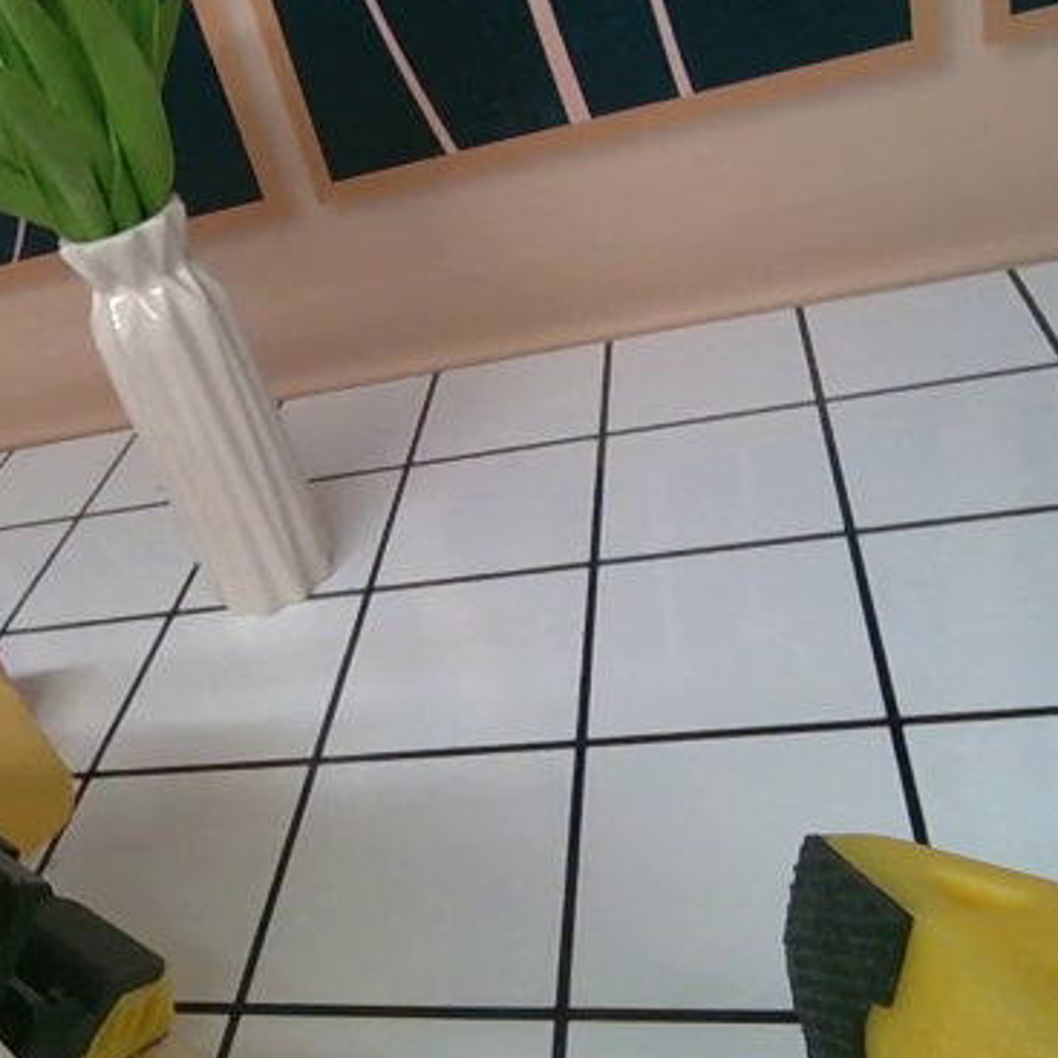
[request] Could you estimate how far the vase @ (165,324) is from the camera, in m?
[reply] 0.442 m
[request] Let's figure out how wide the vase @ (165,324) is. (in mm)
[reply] 56 mm
